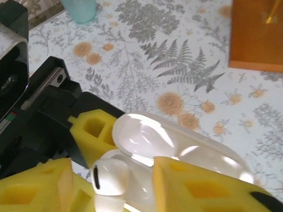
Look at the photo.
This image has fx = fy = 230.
Depth reading at the earbud at pixel (x=109, y=179)? I need it in inches.
Answer:
Roughly 3.5 in.
